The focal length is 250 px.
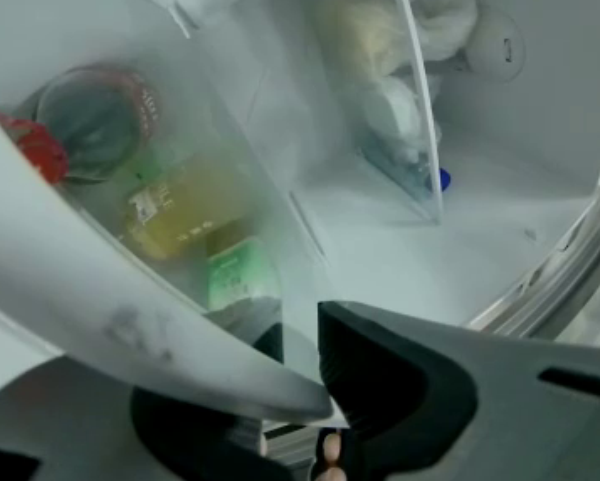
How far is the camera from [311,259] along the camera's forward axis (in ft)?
1.49

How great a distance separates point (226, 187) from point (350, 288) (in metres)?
0.24

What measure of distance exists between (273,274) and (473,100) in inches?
19.23

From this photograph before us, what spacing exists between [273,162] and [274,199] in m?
0.08

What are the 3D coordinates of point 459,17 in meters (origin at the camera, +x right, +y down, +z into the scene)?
(0.227, -0.296, 0.230)

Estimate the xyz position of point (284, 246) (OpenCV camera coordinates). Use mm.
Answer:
(-29, 12, 495)

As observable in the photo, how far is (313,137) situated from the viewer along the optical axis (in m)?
0.52

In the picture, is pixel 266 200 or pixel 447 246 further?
pixel 266 200

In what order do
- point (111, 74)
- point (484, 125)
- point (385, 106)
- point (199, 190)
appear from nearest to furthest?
point (111, 74), point (199, 190), point (385, 106), point (484, 125)

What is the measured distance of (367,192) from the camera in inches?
19.26

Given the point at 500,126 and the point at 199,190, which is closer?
the point at 199,190

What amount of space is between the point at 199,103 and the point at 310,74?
0.23m

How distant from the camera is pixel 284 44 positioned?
37.8 cm

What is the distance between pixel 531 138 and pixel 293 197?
1.593 feet

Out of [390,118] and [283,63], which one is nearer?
[390,118]

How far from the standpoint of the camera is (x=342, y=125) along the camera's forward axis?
52.3 centimetres

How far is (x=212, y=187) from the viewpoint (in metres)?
0.28

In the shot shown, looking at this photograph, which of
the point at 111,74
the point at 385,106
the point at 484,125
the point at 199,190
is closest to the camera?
the point at 111,74

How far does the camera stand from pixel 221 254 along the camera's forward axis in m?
0.40

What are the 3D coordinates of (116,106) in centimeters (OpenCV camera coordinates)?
(-17.0, -11.5, 18.1)

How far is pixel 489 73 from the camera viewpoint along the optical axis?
30.3 centimetres

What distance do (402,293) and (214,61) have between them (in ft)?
1.61

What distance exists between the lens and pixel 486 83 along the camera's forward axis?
1.081 feet
